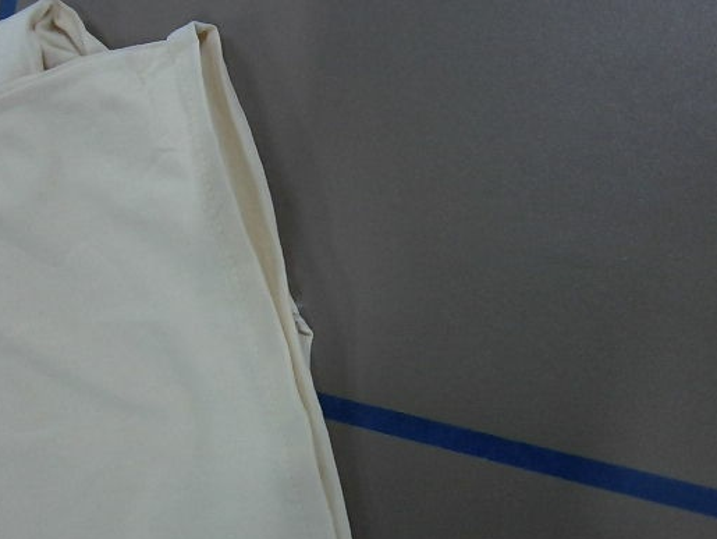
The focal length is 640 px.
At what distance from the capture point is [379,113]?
0.264m

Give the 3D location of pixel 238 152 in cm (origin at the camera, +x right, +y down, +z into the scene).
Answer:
(-5.0, -4.9, 26.7)

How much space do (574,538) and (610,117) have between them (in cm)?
15.9

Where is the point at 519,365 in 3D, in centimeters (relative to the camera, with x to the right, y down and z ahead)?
(6.2, 3.7, 25.0)

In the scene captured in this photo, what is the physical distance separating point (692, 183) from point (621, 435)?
0.318 ft

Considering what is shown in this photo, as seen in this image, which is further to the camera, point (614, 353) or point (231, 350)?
point (231, 350)

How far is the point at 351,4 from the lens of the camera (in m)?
0.268

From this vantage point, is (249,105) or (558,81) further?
(249,105)

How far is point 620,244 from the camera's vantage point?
244mm

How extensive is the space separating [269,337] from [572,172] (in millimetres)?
136

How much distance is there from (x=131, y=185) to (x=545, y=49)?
180mm

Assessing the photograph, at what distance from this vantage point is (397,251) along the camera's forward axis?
262 mm

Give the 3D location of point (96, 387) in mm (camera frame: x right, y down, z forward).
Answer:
(-112, 51, 275)

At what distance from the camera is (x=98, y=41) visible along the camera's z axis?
288mm

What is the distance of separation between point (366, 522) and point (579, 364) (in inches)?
4.14

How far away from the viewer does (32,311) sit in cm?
28.2

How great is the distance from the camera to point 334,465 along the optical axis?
0.259 metres

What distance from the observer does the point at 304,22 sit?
10.71 inches

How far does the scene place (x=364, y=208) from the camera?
265mm

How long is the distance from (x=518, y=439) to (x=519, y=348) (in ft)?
0.114

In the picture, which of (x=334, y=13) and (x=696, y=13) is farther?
(x=334, y=13)
